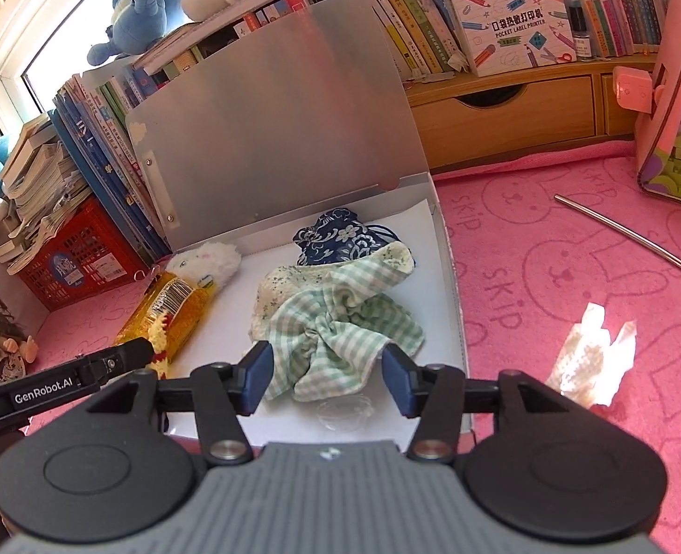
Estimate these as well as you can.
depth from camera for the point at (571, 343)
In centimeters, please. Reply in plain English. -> In camera coordinates, the point at (571, 343) has a depth of 14.0 centimeters.
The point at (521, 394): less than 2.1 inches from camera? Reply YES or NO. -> NO
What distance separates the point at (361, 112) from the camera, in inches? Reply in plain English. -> The point at (361, 112) appears at a camera distance of 11.3 inches.
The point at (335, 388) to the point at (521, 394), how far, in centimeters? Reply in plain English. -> The point at (335, 388) and the point at (521, 394) sit about 11.4 centimeters from each other.
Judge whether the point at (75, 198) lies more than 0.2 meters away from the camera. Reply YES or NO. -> YES
